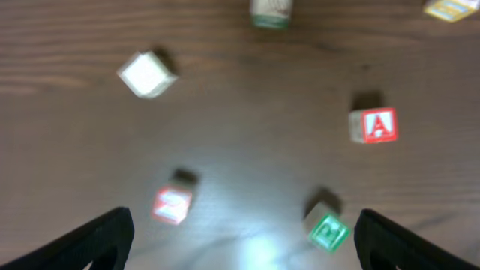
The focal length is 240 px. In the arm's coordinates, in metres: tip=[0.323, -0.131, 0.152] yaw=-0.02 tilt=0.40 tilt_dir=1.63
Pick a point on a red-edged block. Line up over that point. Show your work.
Red-edged block: pixel (172, 202)
Going straight down, the gripper lands at: (246, 158)
Offset right in the picture ~ -0.069 m
Offset up in the picture ~ -0.040 m
Picture right, in the arm's axes = (cos(yaw), sin(yaw)) = (cos(-0.02), sin(-0.02)) = (1.000, -0.020)
Picture up, in the arm's axes = (-sin(yaw), cos(yaw)) = (0.020, 1.000)
Move = offset right * picture right + offset up * picture up = -0.069 * (1.000, -0.020) + (-0.040) * (0.020, 1.000) = (-0.070, -0.039) m
Target = tip + move = (0.323, -0.131) + (-0.070, -0.039) = (0.253, -0.170) m
Distance to move = sqrt((-0.070)**2 + (-0.039)**2) = 0.080 m
Lined up before the move (within 0.02 m)? 0.080 >= 0.02, so no
